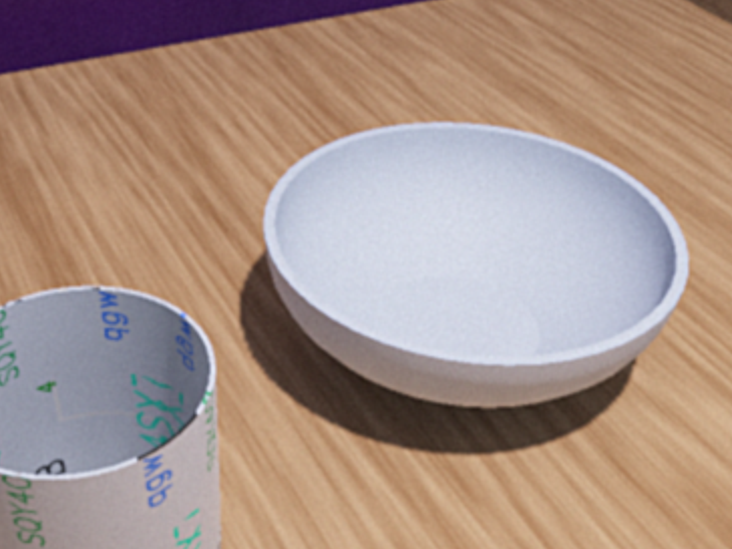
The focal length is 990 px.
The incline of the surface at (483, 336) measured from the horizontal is 0°.
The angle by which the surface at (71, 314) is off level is 90°.
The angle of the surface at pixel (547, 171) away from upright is 14°.
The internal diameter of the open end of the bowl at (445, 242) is 0.167 m.
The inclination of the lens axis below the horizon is 37°.
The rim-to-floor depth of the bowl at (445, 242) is 0.056 m.
